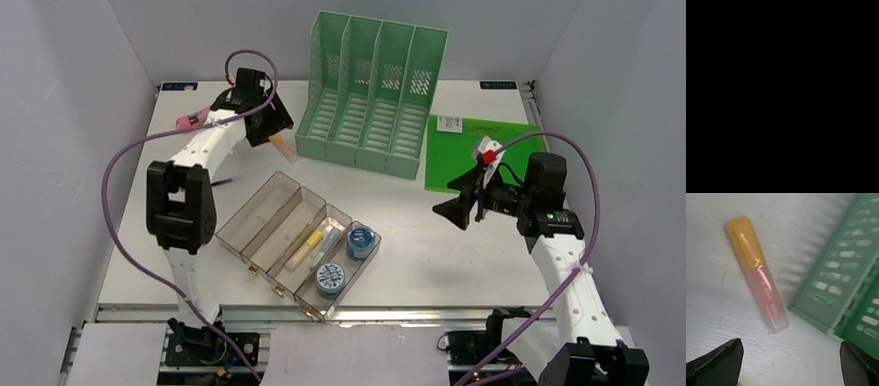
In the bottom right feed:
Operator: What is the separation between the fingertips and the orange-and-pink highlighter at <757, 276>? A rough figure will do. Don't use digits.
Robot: ninety-nine millimetres
